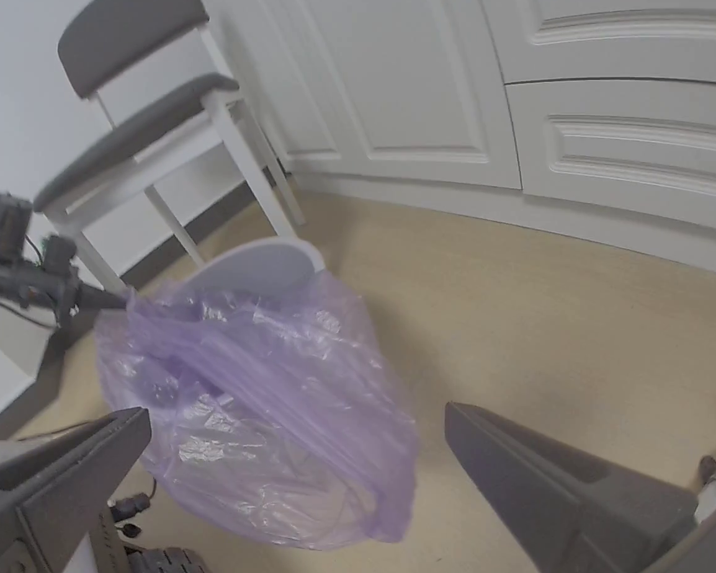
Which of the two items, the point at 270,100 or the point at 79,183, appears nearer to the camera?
the point at 79,183

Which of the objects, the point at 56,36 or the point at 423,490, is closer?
the point at 423,490

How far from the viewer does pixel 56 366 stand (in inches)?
30.09

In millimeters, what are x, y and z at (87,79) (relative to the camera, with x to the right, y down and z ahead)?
(-624, -490, 489)

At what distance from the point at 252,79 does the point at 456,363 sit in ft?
2.914

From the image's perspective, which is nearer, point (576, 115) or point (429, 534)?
point (429, 534)

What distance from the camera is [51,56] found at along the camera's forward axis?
22.37 inches

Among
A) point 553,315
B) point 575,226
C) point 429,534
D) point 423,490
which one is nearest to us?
point 429,534

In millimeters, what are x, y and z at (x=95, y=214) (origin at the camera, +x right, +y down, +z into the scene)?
(-408, -107, 389)

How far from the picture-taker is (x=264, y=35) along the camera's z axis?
61.1 cm

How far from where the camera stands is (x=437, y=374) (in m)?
0.434

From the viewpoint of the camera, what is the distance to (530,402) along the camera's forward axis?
35.9 centimetres

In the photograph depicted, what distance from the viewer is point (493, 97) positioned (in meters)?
0.421

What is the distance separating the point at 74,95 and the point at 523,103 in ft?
4.061

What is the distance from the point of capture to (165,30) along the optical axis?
0.499m

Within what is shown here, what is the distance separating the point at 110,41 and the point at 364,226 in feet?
2.524

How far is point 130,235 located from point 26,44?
2.582 feet

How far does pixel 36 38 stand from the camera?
1.662 feet

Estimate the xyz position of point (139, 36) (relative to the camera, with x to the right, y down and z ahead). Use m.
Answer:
(-0.475, -0.568, 0.485)

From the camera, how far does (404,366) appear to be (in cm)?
46.3

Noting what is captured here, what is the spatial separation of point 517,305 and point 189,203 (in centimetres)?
108.7

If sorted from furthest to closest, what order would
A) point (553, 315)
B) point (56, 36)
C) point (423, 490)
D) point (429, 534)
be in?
point (56, 36) > point (553, 315) > point (423, 490) > point (429, 534)

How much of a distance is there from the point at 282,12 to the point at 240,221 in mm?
734
